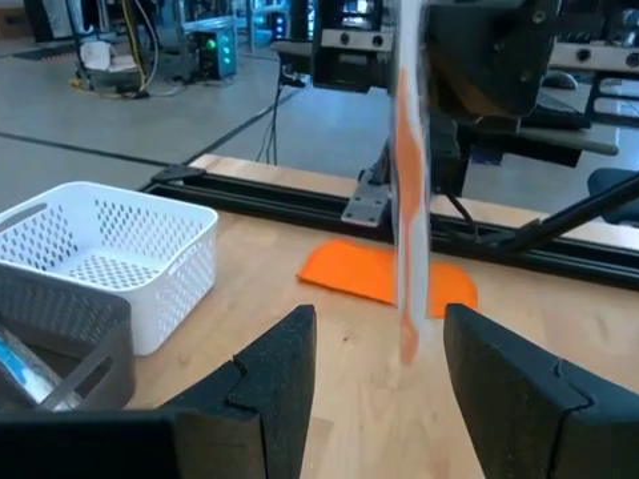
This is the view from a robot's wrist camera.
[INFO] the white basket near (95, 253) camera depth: 20.3 inches
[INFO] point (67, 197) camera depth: 19.0 inches
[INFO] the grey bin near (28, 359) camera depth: 13.2 inches
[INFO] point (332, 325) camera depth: 17.2 inches
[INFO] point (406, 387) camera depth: 14.7 inches
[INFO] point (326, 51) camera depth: 9.8 inches
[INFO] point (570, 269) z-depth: 20.4 inches
